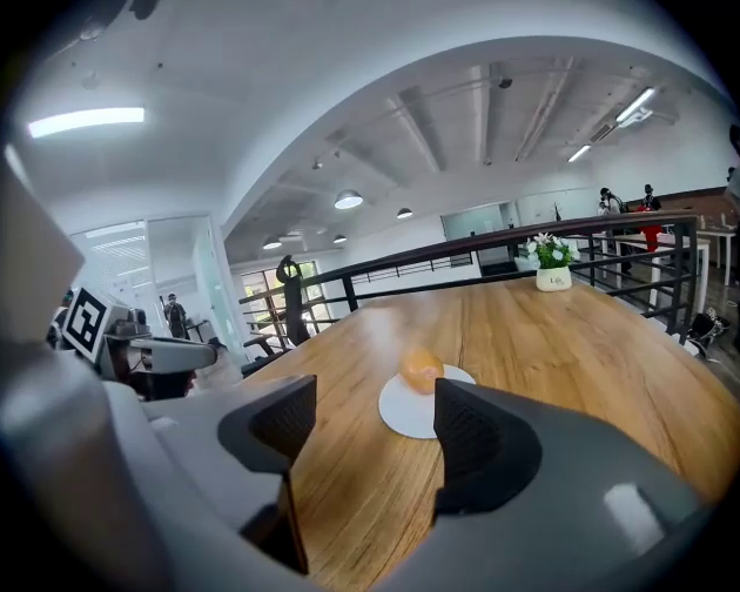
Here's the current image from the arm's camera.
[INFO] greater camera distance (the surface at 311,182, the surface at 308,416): The surface at 311,182.
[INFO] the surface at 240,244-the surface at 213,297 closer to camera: The surface at 213,297.
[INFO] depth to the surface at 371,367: 0.38 m.
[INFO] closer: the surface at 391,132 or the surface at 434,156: The surface at 391,132.
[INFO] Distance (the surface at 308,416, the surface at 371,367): 0.32 m.
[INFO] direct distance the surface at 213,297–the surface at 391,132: 4.69 m.
